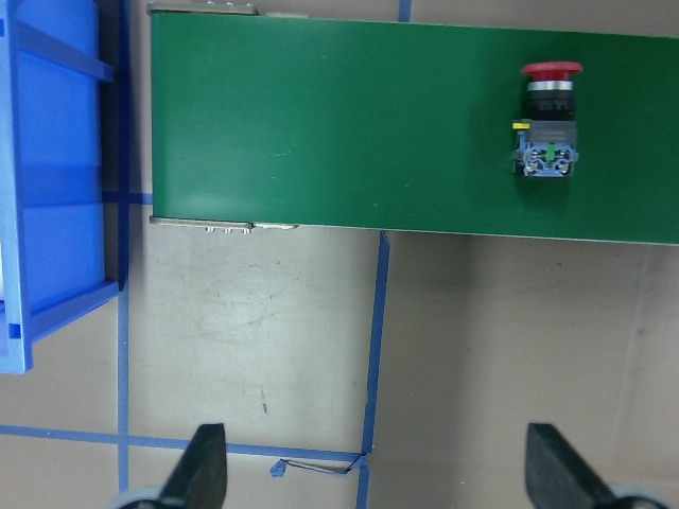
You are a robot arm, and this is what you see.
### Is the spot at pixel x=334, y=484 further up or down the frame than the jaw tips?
down

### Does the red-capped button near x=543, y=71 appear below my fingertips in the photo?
no

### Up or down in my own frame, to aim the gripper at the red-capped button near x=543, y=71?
up

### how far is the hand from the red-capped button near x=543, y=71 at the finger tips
29.5cm

